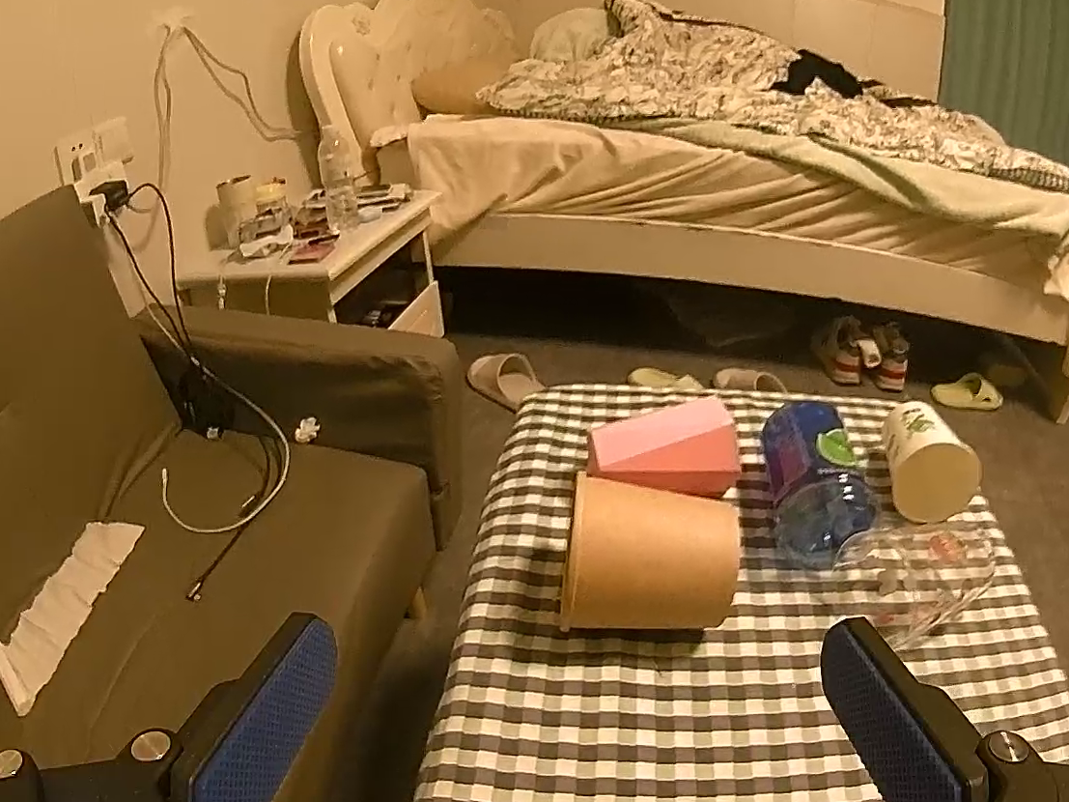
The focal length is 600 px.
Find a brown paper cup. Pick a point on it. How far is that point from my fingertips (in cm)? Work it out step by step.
Where the fingertips would meet: at (576, 607), depth ≈ 13.1 cm
Brown paper cup: at (649, 559), depth ≈ 29.0 cm
Ahead = object depth - fingertip depth = 29.0 - 13.1 = 15.9 cm
Right of the fingertips ≈ 3.6 cm
Down from the fingertips ≈ 1.8 cm
Straight-line distance = sqrt(ahead^2 + right^2 + down^2) = sqrt(15.9^2 + 3.6^2 + 1.8^2) = 16.4 cm
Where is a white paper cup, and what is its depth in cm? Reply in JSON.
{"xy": [934, 472], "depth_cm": 37.2}
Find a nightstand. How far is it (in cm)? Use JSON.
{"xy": [370, 259], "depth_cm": 104.6}
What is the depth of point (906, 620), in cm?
33.1
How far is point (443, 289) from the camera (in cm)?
167.2
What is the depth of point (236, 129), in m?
0.99
